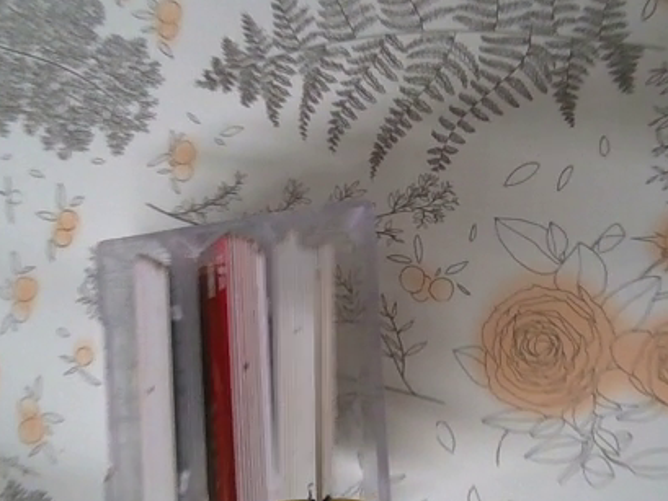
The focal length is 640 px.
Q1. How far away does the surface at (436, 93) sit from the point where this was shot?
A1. 22.7cm.

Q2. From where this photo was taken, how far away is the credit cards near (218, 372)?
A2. 16.9cm.

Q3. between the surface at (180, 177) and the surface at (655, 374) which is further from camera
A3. The surface at (180, 177).

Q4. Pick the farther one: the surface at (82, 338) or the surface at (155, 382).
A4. The surface at (82, 338).

